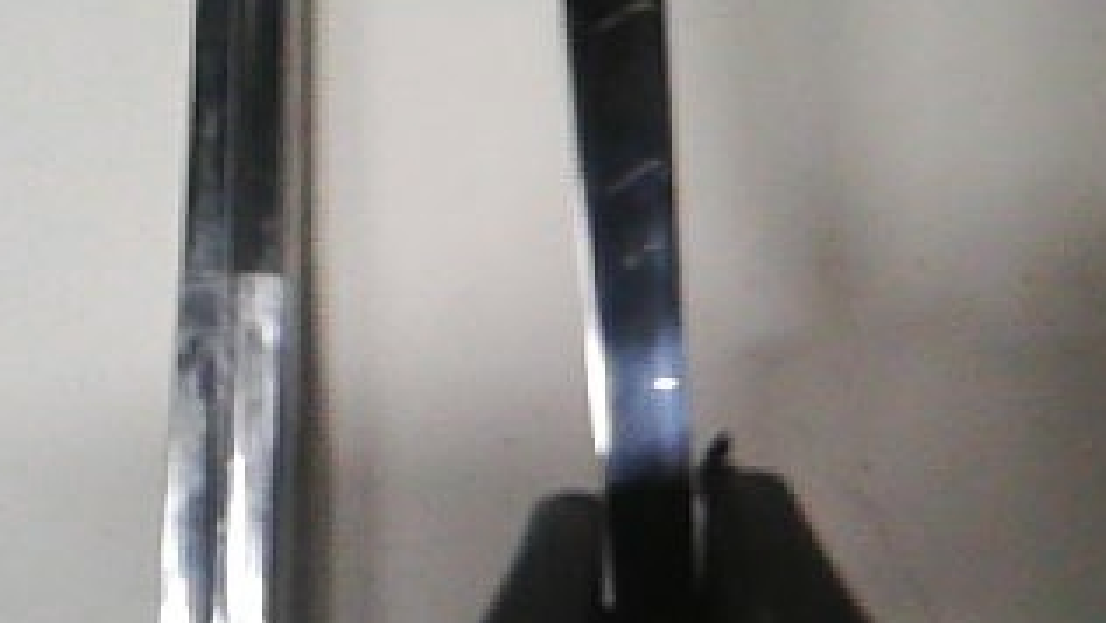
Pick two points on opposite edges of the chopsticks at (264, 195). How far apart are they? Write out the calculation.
Real span ≈ 1.1 cm
Edges: (185, 192), (311, 198)
Span in pixels = sqrt((311 - 185)^2 + (198 - 192)^2) = 126 px
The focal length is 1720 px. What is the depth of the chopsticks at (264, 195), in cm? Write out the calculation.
Distance from the camera = focal length * real span / span in pixels = 1720 * 1.1 / 126 = 15.0 cm
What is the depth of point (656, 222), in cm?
10.3
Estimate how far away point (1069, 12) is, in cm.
14.2
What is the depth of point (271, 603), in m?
0.15
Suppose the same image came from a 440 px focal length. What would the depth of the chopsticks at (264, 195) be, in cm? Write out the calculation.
Distance from the camera = focal length * real span / span in pixels = 440 * 1.1 / 126 = 3.8 cm
